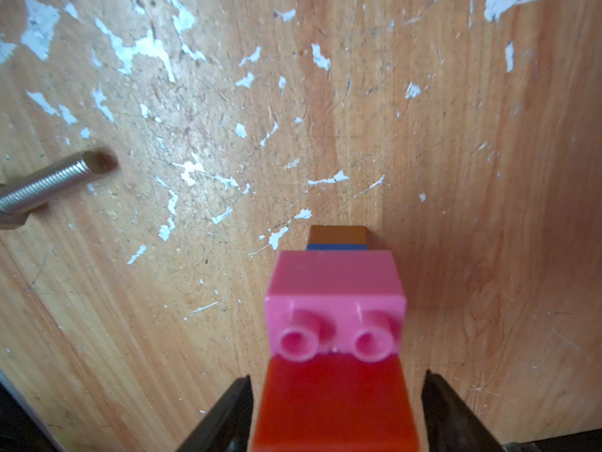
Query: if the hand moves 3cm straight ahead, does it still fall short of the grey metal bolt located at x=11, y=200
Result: Yes.
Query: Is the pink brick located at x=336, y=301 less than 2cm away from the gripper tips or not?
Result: No.
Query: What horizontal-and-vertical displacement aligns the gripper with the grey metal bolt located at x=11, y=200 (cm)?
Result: Move the gripper 17.0cm left and 3.7cm up.
